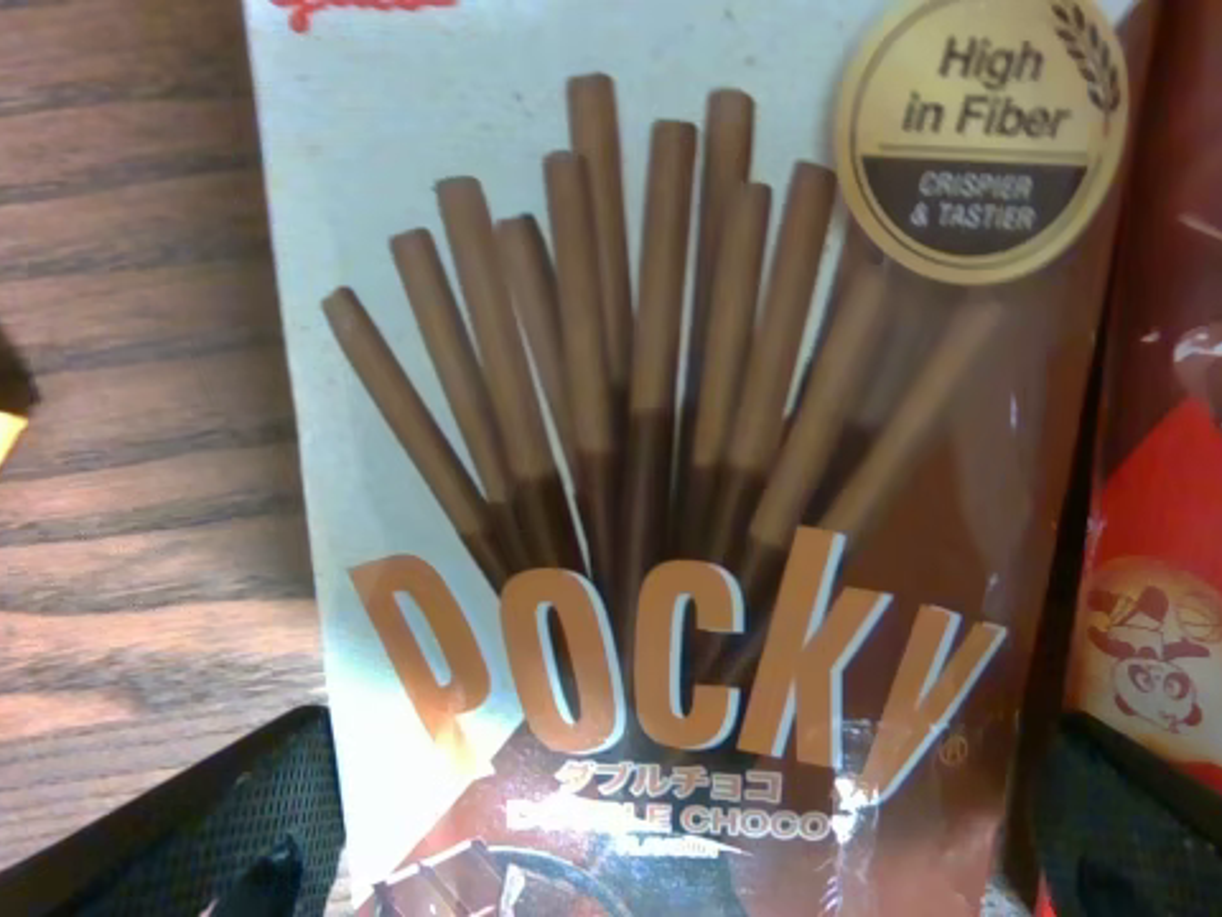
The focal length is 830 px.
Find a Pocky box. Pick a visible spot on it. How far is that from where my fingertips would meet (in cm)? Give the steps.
Where the fingertips would meet: pixel (677, 752), depth: about 9.5 cm
Pocky box: pixel (693, 240), depth: about 7.0 cm
Ahead = object depth - fingertip depth = 7.0 - 9.5 = -2.5 cm
Right of the fingertips: about 0.2 cm
Down from the fingertips: about -5.2 cm
Straight-line distance = sqrt(ahead^2 + right^2 + down^2) = sqrt((-2.5)^2 + 0.2^2 + (-5.2)^2) = 5.8 cm
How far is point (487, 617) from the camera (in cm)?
8.0
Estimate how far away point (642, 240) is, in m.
0.070
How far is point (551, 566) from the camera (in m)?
0.078
